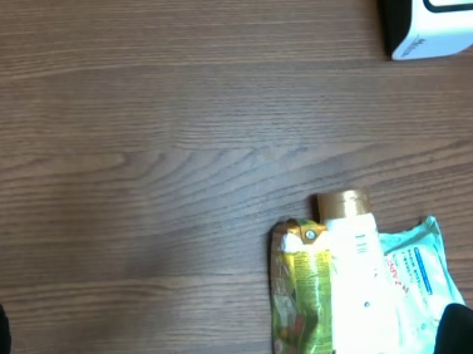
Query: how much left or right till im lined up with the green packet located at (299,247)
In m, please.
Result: right by 0.073
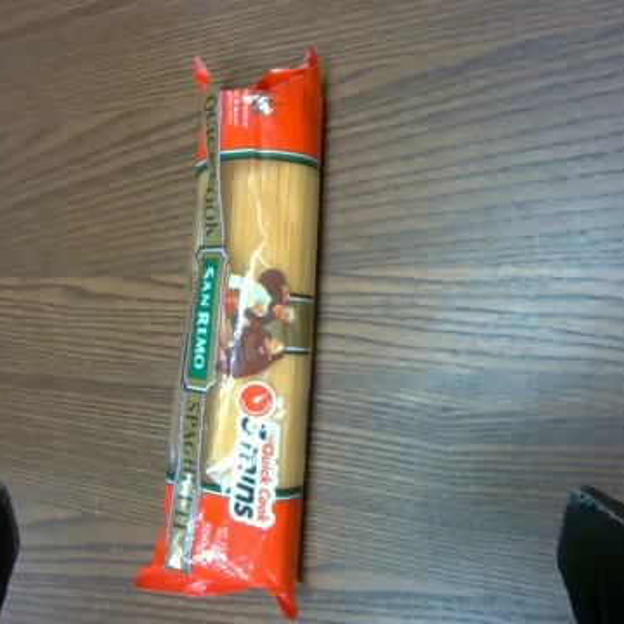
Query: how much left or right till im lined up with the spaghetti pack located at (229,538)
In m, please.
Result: left by 0.030
